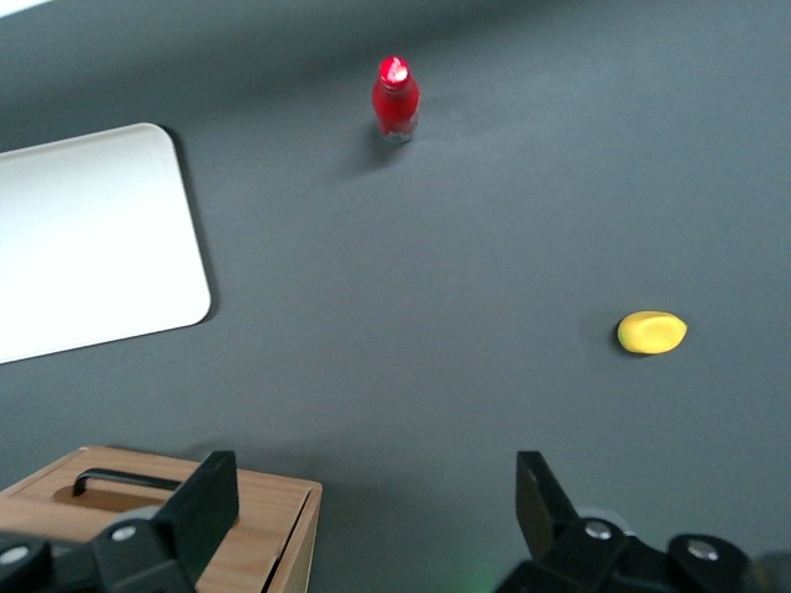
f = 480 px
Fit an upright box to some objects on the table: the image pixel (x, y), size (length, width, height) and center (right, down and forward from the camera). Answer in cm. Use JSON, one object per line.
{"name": "red bottle", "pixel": [396, 94], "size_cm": [4.8, 4.2, 18.8], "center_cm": [0.1, -20.9, 53.3]}
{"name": "yellow lemon", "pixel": [647, 332], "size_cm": [7.2, 5.1, 6.4], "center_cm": [32.3, 4.5, 61.3]}

